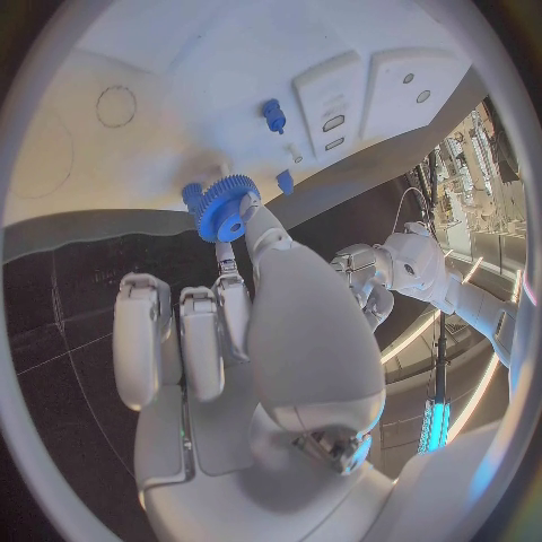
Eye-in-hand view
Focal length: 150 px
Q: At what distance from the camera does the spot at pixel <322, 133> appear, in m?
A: 0.124 meters
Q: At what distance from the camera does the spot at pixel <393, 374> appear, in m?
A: 2.270 meters
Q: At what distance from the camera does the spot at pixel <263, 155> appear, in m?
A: 0.144 meters
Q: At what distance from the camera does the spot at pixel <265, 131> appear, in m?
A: 0.112 meters
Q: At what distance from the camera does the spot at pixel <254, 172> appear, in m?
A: 0.167 meters
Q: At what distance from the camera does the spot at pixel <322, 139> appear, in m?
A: 0.134 meters
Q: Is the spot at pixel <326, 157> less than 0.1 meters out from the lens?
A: No
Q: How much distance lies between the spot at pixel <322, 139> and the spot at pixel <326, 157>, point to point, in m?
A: 0.049 meters
